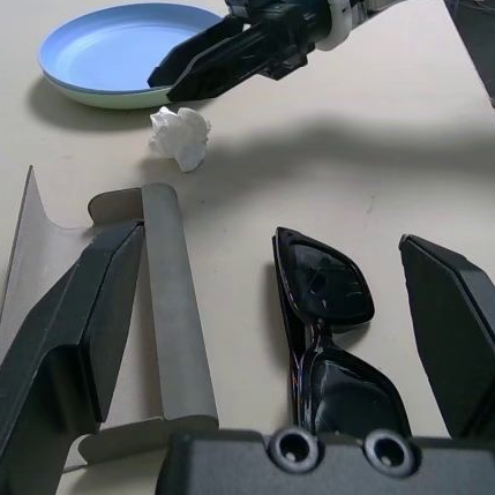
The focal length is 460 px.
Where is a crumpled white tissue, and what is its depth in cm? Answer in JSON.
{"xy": [181, 135], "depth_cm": 33.5}
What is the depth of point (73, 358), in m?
0.080
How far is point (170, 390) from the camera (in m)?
0.189
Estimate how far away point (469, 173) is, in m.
0.325
